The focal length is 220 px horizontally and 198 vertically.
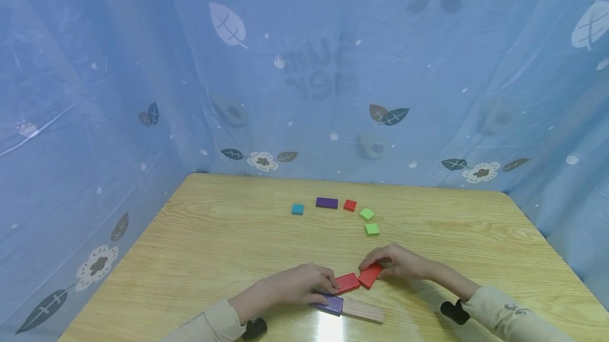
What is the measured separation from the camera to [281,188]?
2.243ft

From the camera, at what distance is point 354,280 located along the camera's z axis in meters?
0.453

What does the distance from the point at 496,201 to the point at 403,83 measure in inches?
19.43

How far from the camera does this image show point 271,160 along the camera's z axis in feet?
2.180

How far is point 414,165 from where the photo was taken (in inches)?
24.29

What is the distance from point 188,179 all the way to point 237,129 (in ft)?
0.938

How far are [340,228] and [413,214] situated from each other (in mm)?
211

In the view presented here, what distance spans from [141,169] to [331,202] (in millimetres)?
473

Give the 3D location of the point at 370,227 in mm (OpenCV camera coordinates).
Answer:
(167, 156, 557)

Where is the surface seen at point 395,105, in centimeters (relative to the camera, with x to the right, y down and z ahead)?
(20.4, -16.2, 49.1)

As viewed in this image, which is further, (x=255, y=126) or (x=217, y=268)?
(x=255, y=126)

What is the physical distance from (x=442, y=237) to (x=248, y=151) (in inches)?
22.32

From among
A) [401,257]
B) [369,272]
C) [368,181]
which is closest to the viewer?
[401,257]

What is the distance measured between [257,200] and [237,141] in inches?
7.66

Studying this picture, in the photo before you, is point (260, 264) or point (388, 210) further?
point (388, 210)

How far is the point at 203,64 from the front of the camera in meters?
0.471

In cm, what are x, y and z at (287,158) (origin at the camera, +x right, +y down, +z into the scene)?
(-4.6, -4.1, 65.0)

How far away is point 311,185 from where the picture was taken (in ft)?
2.254

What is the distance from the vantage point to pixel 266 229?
0.561 meters

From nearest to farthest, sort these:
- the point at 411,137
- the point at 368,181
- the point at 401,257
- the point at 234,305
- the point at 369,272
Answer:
the point at 234,305, the point at 401,257, the point at 369,272, the point at 411,137, the point at 368,181

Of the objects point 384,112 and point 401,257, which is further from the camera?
point 384,112

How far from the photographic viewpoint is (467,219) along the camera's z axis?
586 mm

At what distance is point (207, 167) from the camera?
74.3 cm
